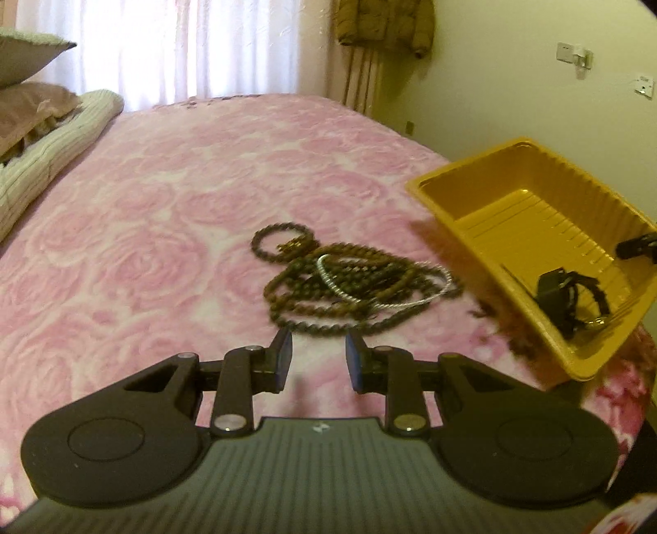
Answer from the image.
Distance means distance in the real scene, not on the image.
What's the straight distance from the spot at <278, 308> over to the spot at <310, 353>? Answer: About 4.6 cm.
Which one is more in the foreground, the spot at <458, 306> or the spot at <310, 353>? Answer: The spot at <310, 353>.
Of the spot at <320, 233> and the spot at <122, 102>, which one is farther from the camera? Answer: The spot at <122, 102>.
Less than 2 cm between the lens and the spot at <511, 461>? Yes or no? Answer: No.
How far away from the viewer does the spot at <278, 308> sit? Answer: About 22.9 cm.
Looking at this photo, what's the depth of the spot at <151, 67>? Answer: About 129.6 cm.
